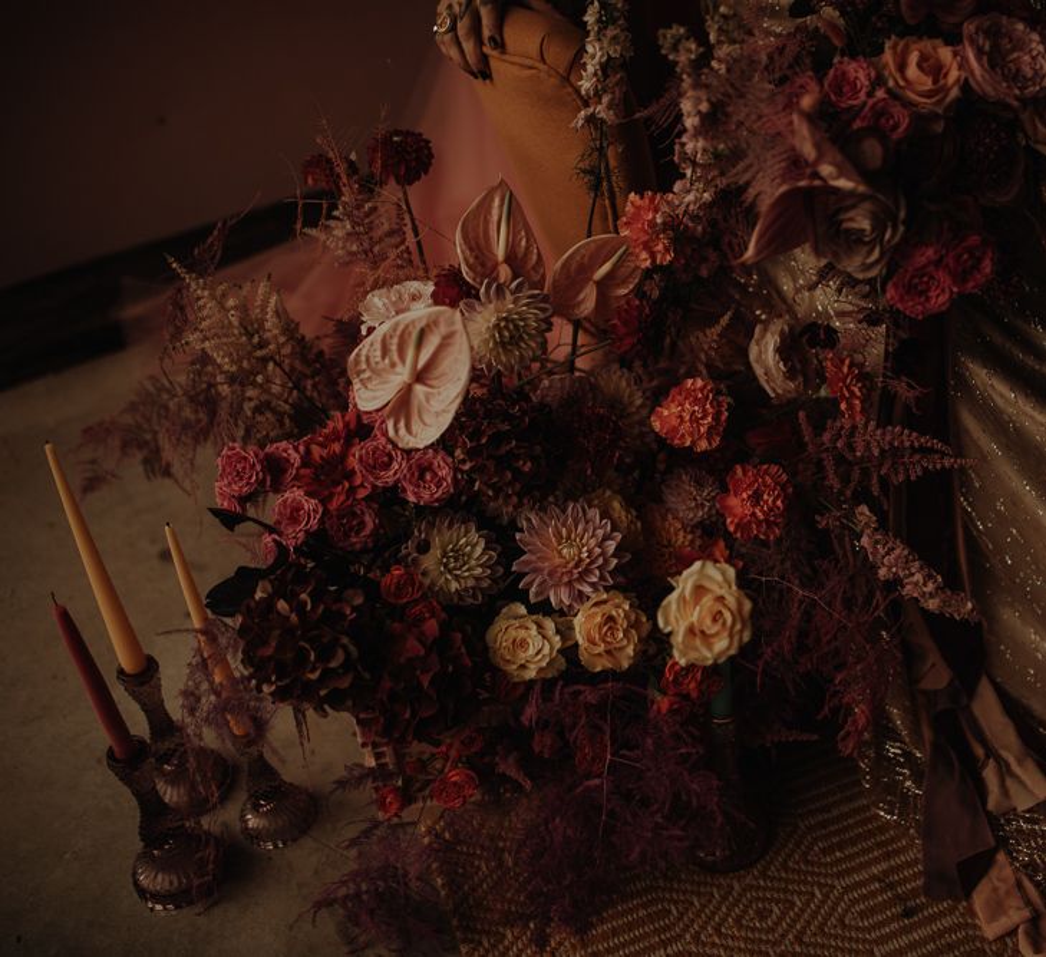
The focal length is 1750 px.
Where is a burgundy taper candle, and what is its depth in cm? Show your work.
Location: (95, 686)
Edge pixels: (53, 596), (128, 759)
Apparent size = sqrt((128 - 53)^2 + (759 - 596)^2) = 179 px
True size ≈ 15.2 cm
Distance from the camera = focal length * true size / apparent size = 1750 * 15.2 / 179 = 148.6 cm
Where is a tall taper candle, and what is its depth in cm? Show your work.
Location: (98, 577)
Edge pixels: (46, 445), (138, 672)
Apparent size = sqrt((138 - 46)^2 + (672 - 445)^2) = 245 px
True size ≈ 20.5 cm
Distance from the camera = focal length * true size / apparent size = 1750 * 20.5 / 245 = 146.4 cm
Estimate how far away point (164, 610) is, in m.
1.993
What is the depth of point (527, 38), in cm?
157.0
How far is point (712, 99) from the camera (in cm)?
128.5
